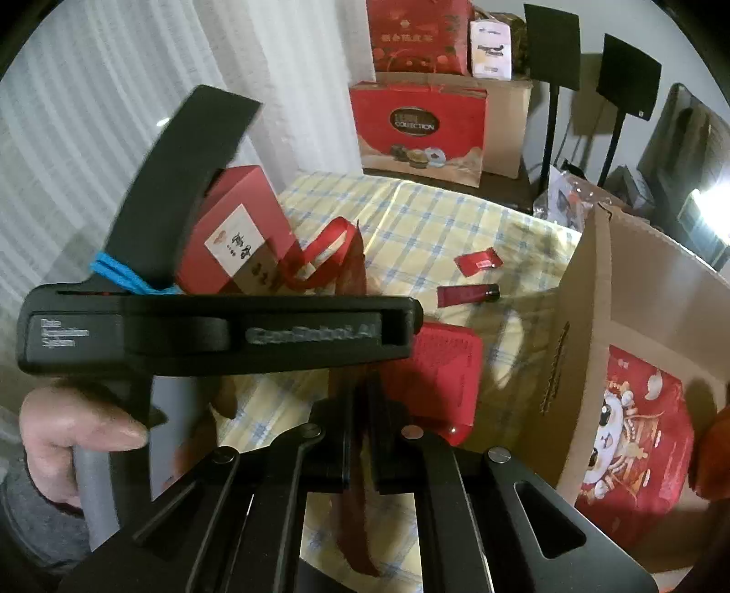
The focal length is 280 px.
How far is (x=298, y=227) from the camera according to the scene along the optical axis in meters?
0.339

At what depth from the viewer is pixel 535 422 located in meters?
0.150

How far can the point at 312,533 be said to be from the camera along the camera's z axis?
0.507ft

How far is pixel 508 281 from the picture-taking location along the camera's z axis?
0.779ft

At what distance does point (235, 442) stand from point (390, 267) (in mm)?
219

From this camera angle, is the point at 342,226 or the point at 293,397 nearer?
the point at 293,397

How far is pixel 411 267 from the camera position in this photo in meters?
0.268

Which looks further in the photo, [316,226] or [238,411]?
[316,226]

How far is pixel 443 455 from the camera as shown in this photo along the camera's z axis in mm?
63

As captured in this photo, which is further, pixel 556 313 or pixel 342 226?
pixel 342 226

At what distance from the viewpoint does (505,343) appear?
0.681 ft

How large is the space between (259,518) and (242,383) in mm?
216

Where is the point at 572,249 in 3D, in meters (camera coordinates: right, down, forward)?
(0.242, -0.060, 0.244)

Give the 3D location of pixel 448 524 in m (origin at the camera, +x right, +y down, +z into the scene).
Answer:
(0.018, 0.044, 0.041)

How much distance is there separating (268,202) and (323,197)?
0.147 metres

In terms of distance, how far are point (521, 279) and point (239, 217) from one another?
26.2 cm

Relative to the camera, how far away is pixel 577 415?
88 mm

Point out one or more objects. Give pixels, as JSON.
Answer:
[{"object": "long red packet", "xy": [354, 511]}]
